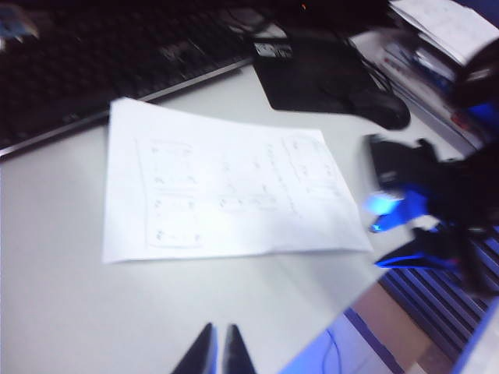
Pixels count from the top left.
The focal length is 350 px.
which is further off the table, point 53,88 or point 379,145 Point 379,145.
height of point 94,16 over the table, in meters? 0.047 metres.
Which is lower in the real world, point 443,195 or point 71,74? Point 71,74.
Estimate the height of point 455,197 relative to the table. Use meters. 0.142 metres.
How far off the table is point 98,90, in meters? 0.036 metres.
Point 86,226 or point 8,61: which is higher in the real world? Point 8,61.
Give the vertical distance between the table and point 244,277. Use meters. 0.000 metres.
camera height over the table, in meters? 0.311 metres.
